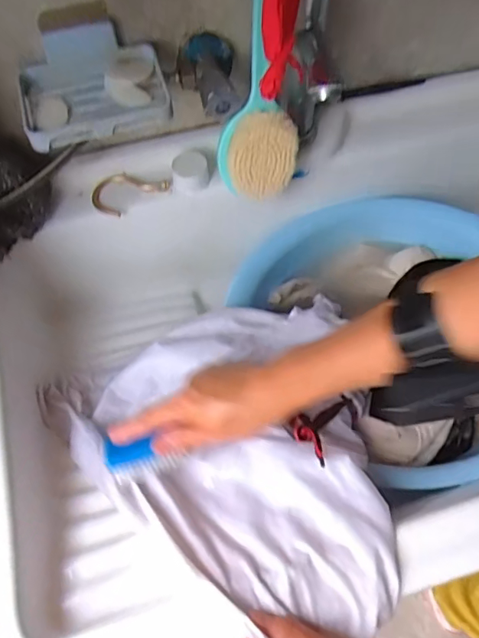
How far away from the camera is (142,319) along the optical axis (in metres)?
0.632

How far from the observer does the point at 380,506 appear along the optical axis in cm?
40.2

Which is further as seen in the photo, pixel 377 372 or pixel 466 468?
pixel 466 468

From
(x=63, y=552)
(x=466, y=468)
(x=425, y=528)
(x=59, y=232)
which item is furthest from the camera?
(x=59, y=232)

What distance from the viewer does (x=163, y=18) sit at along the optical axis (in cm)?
45.4

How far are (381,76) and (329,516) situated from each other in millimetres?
506

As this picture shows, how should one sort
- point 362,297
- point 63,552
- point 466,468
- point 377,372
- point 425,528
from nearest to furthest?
point 377,372, point 425,528, point 63,552, point 466,468, point 362,297

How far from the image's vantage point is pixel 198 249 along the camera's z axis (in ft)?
2.093

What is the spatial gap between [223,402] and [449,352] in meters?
0.174

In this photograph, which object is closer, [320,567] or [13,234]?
[320,567]

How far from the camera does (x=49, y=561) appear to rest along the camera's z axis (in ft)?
1.395

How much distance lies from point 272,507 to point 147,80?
40.3 centimetres

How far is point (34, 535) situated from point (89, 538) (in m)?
0.047

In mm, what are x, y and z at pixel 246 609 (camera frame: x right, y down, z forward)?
(5, 207, 353)

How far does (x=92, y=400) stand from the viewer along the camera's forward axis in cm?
54.5

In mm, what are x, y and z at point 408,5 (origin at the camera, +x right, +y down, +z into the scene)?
(169, -313, 494)

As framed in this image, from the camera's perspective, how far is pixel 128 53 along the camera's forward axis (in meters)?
0.462

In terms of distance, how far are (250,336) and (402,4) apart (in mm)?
365

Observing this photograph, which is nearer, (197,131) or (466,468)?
(466,468)

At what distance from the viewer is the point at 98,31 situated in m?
0.435

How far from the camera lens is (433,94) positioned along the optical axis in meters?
0.596

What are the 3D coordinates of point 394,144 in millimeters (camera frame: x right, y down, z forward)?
(188, -211, 599)

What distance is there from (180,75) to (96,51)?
0.080m
